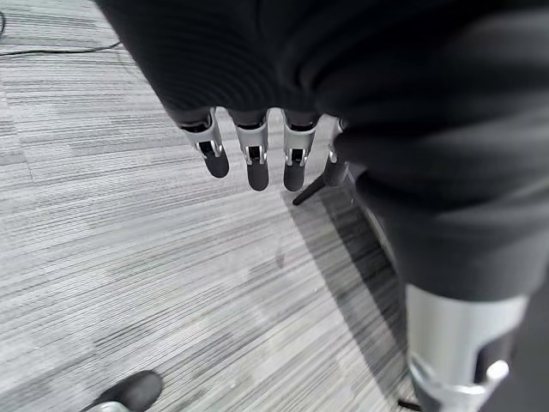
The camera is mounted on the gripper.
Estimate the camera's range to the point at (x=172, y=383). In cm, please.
51.5
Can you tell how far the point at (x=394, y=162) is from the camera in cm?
5.5
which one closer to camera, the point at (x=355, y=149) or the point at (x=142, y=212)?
point at (x=355, y=149)
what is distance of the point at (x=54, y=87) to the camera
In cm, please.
57.6
